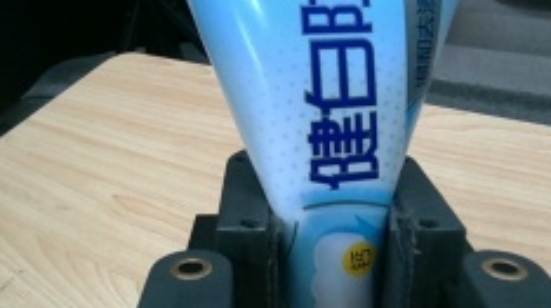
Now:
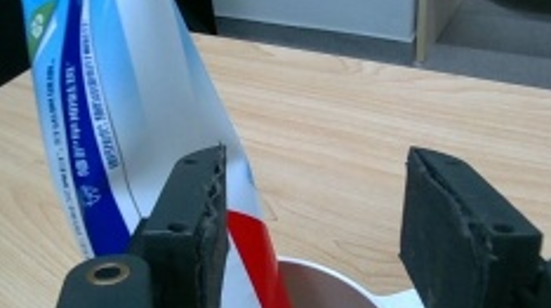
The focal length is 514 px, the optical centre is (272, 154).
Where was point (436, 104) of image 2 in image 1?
[445, 143]
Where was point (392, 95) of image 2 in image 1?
hidden
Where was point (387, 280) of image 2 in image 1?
out of view
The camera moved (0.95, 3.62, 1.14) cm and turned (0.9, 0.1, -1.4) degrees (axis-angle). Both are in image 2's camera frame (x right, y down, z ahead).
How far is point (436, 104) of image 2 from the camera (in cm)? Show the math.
Match in image 1: (445, 143)
Lens distortion: small
Corrected for the turn = (445, 143) rotated by (-0.9, -0.1, 1.4) degrees = (444, 155)
Disparity in y = 155 - 104 = 51 px
Pixels from centre = 155 - 154 = 1 px
Depth = (focal length * move down - pixels from centre * move ahead) / disparity = (514 * 3.62 - 1 * 1.14) / 51 = (1860.68 - 1.14) / 51 = 1859.54 / 51 = 36.5 cm
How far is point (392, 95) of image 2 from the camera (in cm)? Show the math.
Match in image 1: hidden, so can't triangulate
Depth by eye: about 38.0 cm
